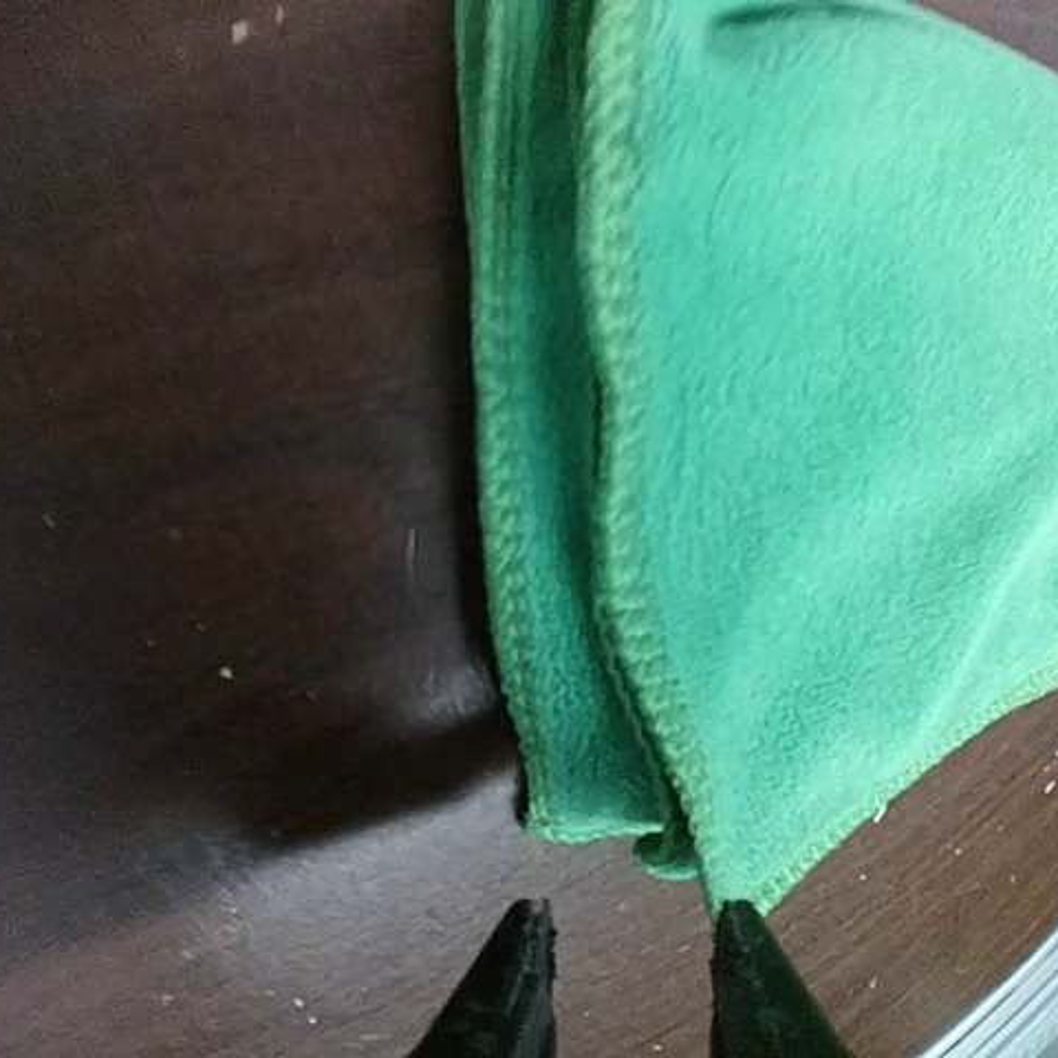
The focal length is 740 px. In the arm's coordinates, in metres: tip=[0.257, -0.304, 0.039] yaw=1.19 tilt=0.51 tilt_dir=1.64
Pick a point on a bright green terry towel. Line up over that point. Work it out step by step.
Bright green terry towel: at (878, 358)
Going straight down, the gripper lands at: (566, 849)
Offset right in the image: about 0.052 m
Offset up in the image: about 0.078 m
Image right, in the arm's axes = (cos(yaw), sin(yaw)) = (cos(1.19), sin(1.19)) = (0.372, 0.928)
Image up, in the arm's axes = (-sin(yaw), cos(yaw)) = (-0.928, 0.372)
Move = offset right * image right + offset up * image up = 0.052 * (0.372, 0.928) + 0.078 * (-0.928, 0.372) = (-0.053, 0.077) m
Target = tip + move = (0.257, -0.304) + (-0.053, 0.077) = (0.204, -0.227) m
Length of the move = sqrt((-0.053)^2 + 0.077^2) = 0.093 m
Lined up before moving (within 0.02 m)? 0.093 >= 0.02, so no
